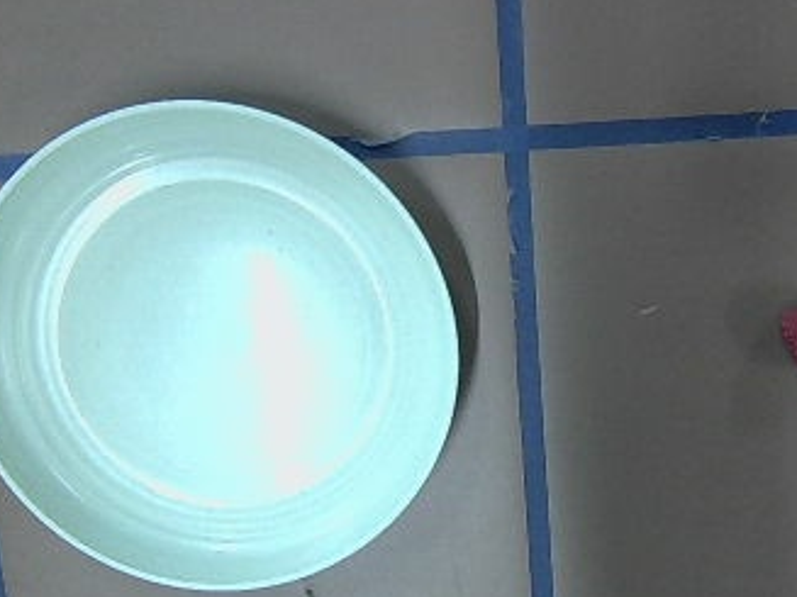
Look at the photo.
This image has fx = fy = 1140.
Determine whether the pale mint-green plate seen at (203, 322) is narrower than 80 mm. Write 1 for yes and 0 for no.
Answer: 0
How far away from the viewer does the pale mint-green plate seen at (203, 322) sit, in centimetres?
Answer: ~46.6 cm
